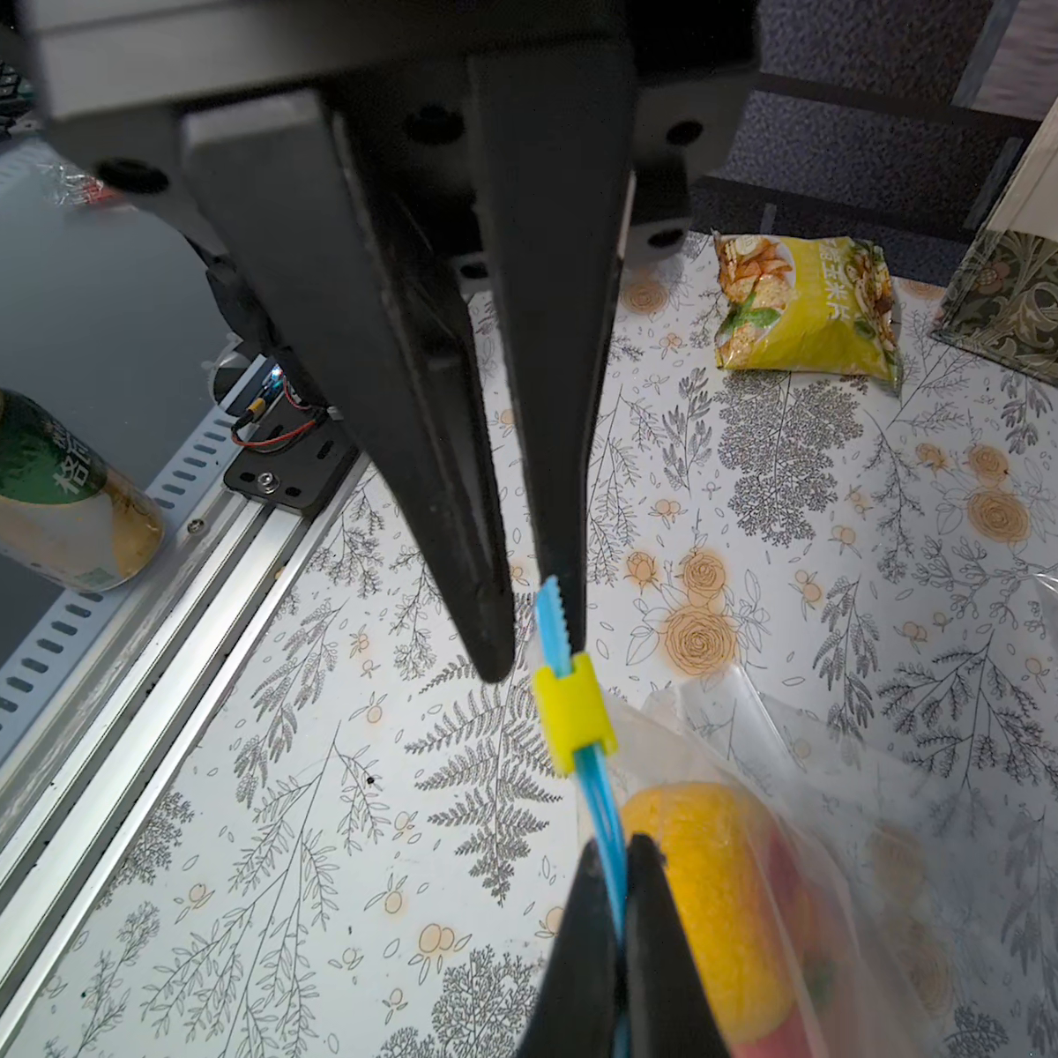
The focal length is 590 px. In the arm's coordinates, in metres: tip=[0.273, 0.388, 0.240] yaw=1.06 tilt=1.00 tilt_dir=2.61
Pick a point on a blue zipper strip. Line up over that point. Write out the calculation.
Blue zipper strip: at (605, 816)
Where the gripper would land: (598, 901)
Gap right in the picture ~ -0.003 m
Gap up in the picture ~ 0.007 m
Picture right, in the arm's axes = (cos(yaw), sin(yaw)) = (cos(1.06), sin(1.06)) = (0.489, 0.872)
Picture up, in the arm's axes = (-sin(yaw), cos(yaw)) = (-0.872, 0.489)
Move = gap right * picture right + gap up * picture up = -0.003 * (0.489, 0.872) + 0.007 * (-0.872, 0.489) = (-0.008, 0.001) m
Goal = tip + move = (0.273, 0.388) + (-0.008, 0.001) = (0.265, 0.389) m
Distance to move = sqrt((-0.008)**2 + 0.001**2) = 0.008 m
Lined up before moving (within 0.02 m)? 0.008 < 0.02, so yes
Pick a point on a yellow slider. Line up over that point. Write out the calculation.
Yellow slider: at (574, 714)
Where the gripper would land: (598, 901)
Gap right in the picture ~ -0.007 m
Gap up in the picture ~ 0.019 m
Picture right, in the arm's axes = (cos(yaw), sin(yaw)) = (cos(1.06), sin(1.06)) = (0.489, 0.872)
Picture up, in the arm's axes = (-sin(yaw), cos(yaw)) = (-0.872, 0.489)
Move = gap right * picture right + gap up * picture up = -0.007 * (0.489, 0.872) + 0.019 * (-0.872, 0.489) = (-0.020, 0.003) m
Goal = tip + move = (0.273, 0.388) + (-0.020, 0.003) = (0.253, 0.391) m
Distance to move = sqrt((-0.020)**2 + 0.003**2) = 0.02022 m
Lined up before moving (within 0.02 m)? 0.02022 >= 0.02, so no
